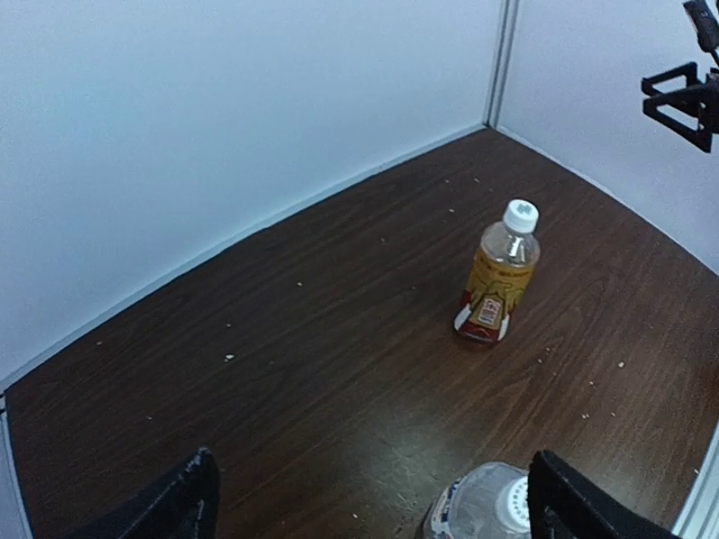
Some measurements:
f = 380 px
From which side should air be blown at the white cap at (520, 213) to move it toward the photo's middle, left or right?
Right
Which half, top or bottom, does the white cap at (520, 213) occupy after the frame is given a three-quarter turn anticlockwise?
Bottom
Looking at a transparency of this image from its reverse side, is the red-yellow label at (495, 286) to the left or right?
Left
If someone assumed the red-yellow label at (495, 286) was exactly as large as the white cap at (520, 213), would they underestimate or overestimate the size of the red-yellow label at (495, 286)?
Underestimate
